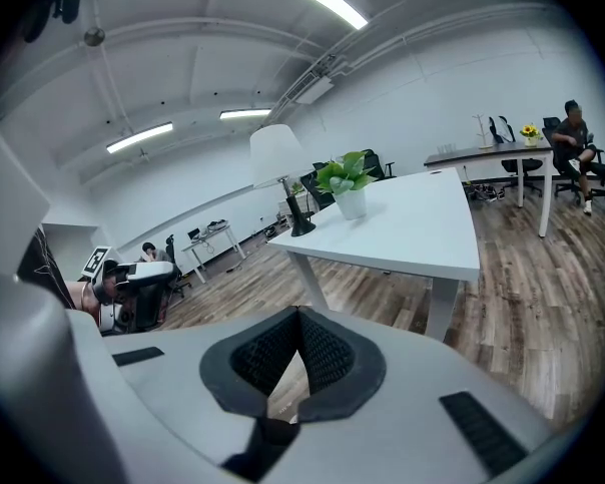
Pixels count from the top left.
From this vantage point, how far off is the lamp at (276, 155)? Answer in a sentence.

Measured from the camera, the lamp at (276, 155) is 0.40 metres away.

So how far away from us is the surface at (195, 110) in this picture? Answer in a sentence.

The surface at (195, 110) appears at a camera distance of 2.04 metres.

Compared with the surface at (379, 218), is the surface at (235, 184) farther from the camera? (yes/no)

Yes.

